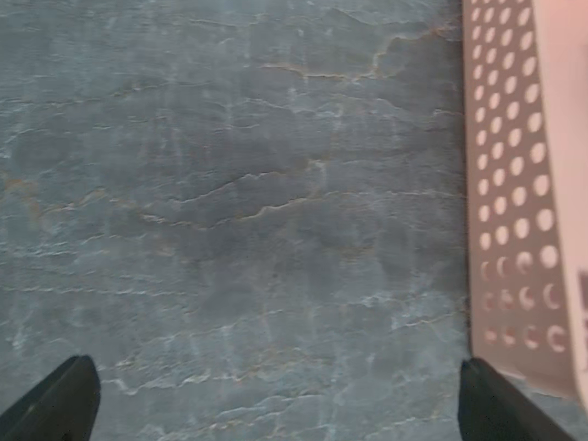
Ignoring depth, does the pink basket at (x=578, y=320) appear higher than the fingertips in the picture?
Yes.

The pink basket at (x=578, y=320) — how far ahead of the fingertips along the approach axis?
3.4 centimetres along the approach axis.

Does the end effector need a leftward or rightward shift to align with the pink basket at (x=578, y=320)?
right

